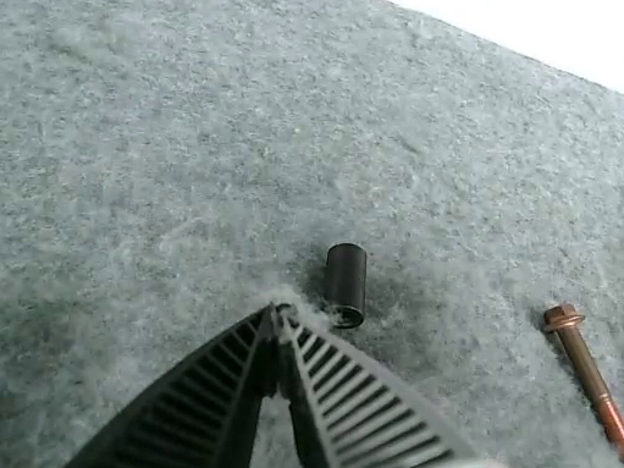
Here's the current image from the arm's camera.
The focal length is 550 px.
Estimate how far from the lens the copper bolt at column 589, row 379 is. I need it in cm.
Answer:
25.3 cm
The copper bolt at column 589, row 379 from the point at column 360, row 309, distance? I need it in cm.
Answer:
11.8 cm
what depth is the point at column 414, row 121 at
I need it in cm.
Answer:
34.1 cm
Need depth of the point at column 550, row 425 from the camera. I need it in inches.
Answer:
9.3 in
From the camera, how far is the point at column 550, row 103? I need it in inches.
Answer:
16.5 in
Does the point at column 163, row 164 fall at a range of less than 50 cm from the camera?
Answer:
Yes
